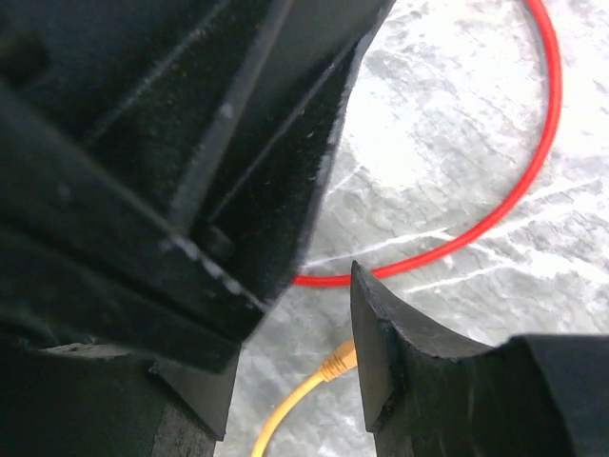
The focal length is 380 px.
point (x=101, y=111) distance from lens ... 4 cm
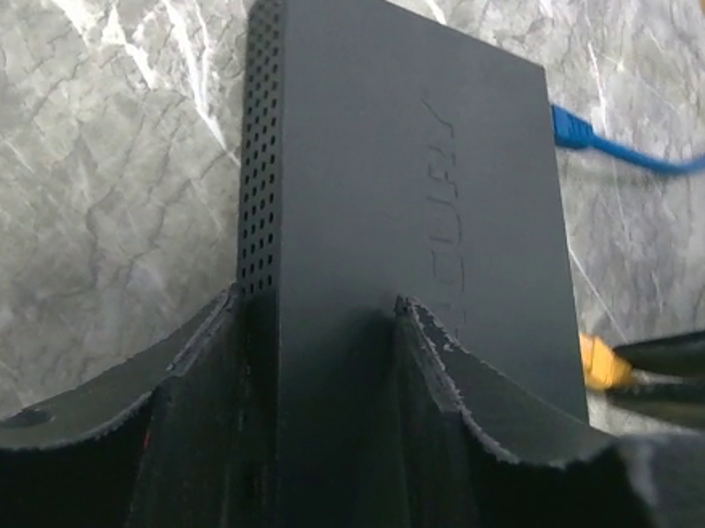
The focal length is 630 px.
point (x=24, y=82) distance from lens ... 14 cm
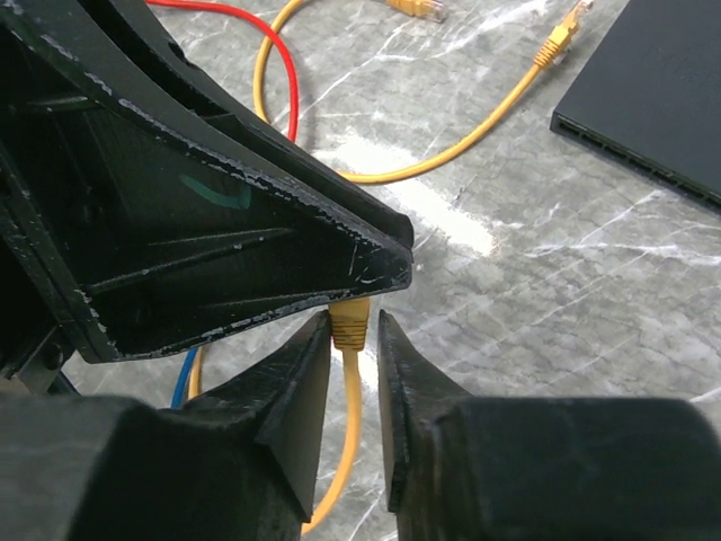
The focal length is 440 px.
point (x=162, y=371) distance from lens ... 34 cm
